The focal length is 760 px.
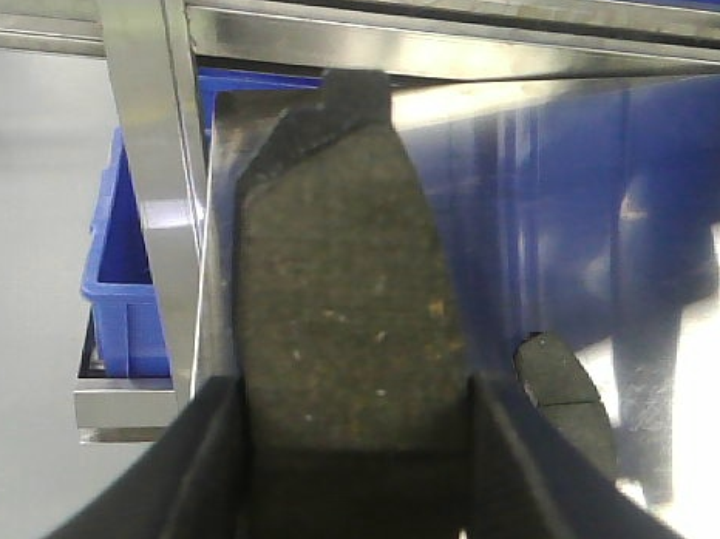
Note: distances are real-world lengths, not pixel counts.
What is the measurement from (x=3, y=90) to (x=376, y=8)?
1898 millimetres

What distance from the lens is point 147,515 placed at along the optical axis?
0.08 m

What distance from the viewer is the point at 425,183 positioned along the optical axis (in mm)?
532

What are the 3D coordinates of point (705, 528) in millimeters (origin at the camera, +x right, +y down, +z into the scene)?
(150, 113, 341)

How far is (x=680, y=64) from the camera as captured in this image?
0.67 meters

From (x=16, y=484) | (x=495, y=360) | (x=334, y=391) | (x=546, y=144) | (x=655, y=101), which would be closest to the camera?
(x=334, y=391)

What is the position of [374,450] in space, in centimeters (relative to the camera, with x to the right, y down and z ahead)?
(0.2, 2.5, 10.7)

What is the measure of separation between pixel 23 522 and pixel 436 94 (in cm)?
98.3

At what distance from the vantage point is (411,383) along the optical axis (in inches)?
4.28

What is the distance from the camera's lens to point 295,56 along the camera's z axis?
611mm

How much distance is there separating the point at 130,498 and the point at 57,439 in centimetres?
135.9

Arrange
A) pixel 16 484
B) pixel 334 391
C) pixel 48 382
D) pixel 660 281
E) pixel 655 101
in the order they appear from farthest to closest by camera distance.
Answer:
pixel 48 382 > pixel 16 484 > pixel 655 101 > pixel 660 281 > pixel 334 391

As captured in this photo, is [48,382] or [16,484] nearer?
[16,484]

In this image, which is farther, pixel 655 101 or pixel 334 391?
pixel 655 101

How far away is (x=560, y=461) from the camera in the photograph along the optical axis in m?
0.09

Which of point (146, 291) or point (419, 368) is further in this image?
point (146, 291)

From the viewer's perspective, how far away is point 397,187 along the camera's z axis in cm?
11.6

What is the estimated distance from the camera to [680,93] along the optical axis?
639mm

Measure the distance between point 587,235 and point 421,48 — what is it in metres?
0.23

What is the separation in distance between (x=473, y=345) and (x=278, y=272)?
12.52 inches

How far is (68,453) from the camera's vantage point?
130.1 cm

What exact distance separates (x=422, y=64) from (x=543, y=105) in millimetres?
105

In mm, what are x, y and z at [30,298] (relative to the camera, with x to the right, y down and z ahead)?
(-677, 60, 1572)
